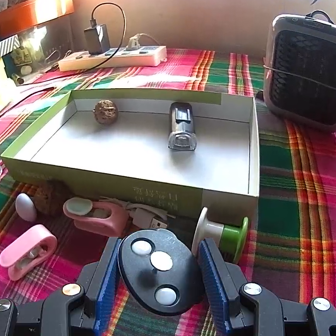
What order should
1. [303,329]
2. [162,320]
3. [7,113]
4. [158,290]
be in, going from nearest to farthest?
[303,329] < [158,290] < [162,320] < [7,113]

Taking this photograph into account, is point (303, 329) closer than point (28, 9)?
Yes

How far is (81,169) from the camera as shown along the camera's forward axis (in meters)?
0.17

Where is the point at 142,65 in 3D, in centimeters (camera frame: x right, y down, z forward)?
(-4.9, -20.8, 44.8)

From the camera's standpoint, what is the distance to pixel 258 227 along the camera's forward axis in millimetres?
168

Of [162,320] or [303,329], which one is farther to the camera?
[162,320]

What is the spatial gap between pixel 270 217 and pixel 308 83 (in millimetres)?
163

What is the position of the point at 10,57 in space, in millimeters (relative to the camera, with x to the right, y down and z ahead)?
(-474, -350, 553)

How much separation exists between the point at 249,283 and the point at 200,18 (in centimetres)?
62.1

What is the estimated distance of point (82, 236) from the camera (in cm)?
17.4

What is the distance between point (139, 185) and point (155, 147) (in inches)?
3.32

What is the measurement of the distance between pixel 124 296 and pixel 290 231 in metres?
0.13

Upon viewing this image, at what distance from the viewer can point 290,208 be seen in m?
0.18

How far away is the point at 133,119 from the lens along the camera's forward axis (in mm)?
288

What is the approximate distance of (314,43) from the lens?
195mm

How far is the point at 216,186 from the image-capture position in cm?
20.0

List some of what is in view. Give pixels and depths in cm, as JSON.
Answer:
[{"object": "black oval remote", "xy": [161, 273], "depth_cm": 9.7}, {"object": "walnut", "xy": [105, 112], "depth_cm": 26.7}, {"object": "green-and-white spool", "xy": [221, 234], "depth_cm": 13.9}, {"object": "USB plug", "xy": [153, 220], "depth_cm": 16.7}, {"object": "small dark heater", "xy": [312, 75], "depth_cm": 21.6}, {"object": "black torch", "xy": [182, 126], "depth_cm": 23.2}]

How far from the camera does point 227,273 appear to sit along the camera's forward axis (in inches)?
3.37
